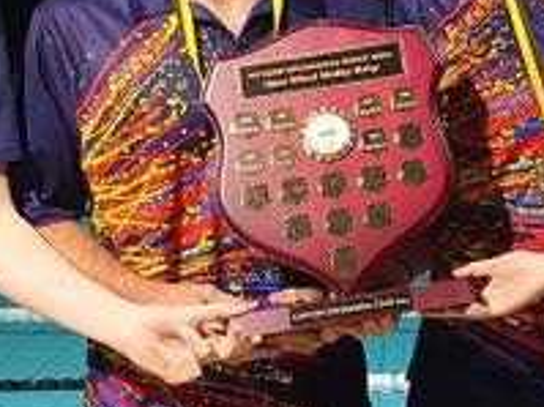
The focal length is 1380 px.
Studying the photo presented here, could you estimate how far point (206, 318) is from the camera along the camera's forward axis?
4.74 ft

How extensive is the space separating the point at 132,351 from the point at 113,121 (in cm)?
30

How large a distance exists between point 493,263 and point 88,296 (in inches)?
17.5

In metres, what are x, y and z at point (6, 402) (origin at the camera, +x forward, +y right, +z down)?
(5.07, -0.94, 0.71)

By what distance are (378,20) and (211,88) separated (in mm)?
316

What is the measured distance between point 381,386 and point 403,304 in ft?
11.0

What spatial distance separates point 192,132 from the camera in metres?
1.63

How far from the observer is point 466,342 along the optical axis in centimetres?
166

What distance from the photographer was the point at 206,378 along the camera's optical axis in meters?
1.64

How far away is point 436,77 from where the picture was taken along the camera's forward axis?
1464mm

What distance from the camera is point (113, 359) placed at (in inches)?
65.6

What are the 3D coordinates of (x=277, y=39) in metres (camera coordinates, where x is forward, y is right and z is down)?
(1.47, 0.01, -0.17)

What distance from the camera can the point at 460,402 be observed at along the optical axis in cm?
165

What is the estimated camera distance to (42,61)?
171cm

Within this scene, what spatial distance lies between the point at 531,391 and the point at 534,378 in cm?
2

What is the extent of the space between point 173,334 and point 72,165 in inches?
12.8

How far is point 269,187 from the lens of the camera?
1446mm

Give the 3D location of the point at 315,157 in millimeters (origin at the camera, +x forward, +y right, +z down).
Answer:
(1447, 46, -49)
